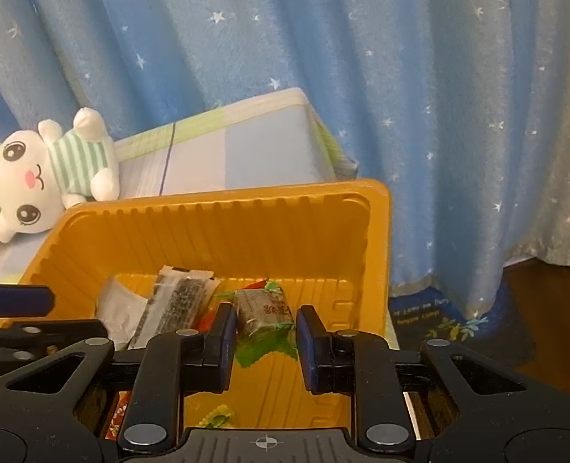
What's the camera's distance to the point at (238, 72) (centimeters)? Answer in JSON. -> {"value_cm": 56.2}
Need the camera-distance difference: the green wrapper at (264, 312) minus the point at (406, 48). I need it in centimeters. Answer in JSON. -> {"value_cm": -47.6}
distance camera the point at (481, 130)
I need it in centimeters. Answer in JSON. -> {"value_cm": 63.4}
